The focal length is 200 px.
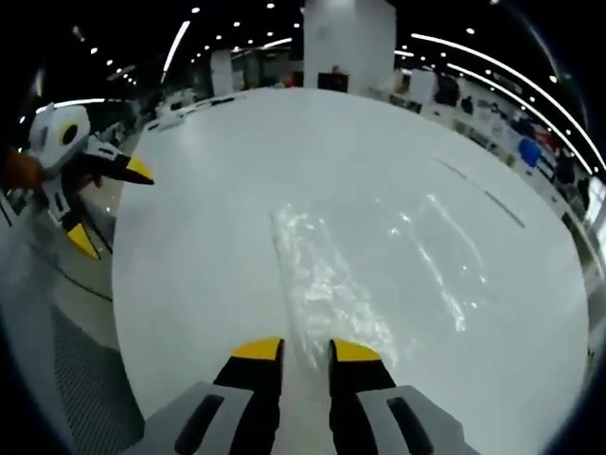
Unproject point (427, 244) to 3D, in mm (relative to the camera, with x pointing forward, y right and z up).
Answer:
(186, 134, -3)

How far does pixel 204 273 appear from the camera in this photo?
149 mm

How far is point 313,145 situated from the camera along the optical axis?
1.002ft

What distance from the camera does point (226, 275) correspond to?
0.151 m

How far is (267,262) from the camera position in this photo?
161 millimetres

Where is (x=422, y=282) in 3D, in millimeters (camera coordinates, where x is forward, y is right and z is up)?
(157, 109, -37)

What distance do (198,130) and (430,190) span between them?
476mm

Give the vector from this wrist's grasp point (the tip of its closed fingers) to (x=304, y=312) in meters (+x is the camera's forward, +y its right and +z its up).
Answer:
(0.009, -0.010, 0.005)

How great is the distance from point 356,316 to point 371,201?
13.8 centimetres

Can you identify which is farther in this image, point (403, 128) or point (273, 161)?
point (403, 128)

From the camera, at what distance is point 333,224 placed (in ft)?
0.633

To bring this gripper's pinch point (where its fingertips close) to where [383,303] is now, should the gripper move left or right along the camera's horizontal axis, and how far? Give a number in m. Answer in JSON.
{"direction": "right", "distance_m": 0.052}

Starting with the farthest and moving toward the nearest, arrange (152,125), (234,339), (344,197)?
1. (152,125)
2. (344,197)
3. (234,339)

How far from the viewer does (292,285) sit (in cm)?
15.0

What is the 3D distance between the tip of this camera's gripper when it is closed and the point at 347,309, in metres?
0.026

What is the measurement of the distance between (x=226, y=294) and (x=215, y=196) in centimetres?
12.2

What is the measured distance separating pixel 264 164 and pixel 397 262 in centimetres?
20.6

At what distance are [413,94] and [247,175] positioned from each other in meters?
2.429

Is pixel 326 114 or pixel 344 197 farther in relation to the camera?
pixel 326 114

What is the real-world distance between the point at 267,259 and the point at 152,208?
16.8cm

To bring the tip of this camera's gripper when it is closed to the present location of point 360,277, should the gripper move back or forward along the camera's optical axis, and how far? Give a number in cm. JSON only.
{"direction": "forward", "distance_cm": 3.0}

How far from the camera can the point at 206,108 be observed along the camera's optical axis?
19.86 inches

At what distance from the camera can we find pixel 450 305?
141mm

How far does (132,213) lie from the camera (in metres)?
0.187

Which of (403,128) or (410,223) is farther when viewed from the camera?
(403,128)

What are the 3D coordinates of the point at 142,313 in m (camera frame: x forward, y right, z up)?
(0.118, -0.132, -0.059)

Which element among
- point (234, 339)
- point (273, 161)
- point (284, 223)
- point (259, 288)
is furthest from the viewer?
point (273, 161)
